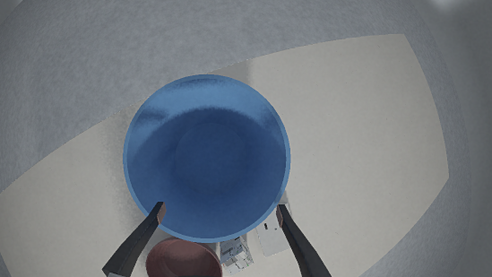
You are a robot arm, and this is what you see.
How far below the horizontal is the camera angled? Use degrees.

80

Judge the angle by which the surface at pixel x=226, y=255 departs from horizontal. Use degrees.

89

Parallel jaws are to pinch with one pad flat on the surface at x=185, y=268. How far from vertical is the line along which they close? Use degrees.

0

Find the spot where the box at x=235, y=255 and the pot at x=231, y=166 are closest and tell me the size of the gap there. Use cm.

6.5

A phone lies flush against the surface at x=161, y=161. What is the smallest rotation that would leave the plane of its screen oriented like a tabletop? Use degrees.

82

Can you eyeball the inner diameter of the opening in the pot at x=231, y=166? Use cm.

16.0

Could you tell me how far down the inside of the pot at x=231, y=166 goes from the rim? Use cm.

14.4

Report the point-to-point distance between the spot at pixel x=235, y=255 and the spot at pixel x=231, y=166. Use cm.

14.7

